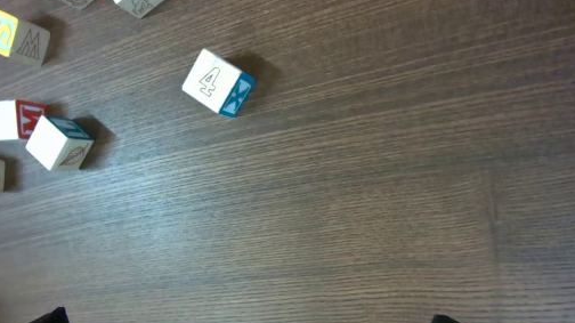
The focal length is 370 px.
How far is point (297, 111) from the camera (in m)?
0.246
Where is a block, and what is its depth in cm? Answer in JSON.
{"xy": [219, 85], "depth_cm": 22.9}
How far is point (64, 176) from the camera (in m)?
0.307
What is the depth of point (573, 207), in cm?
20.5
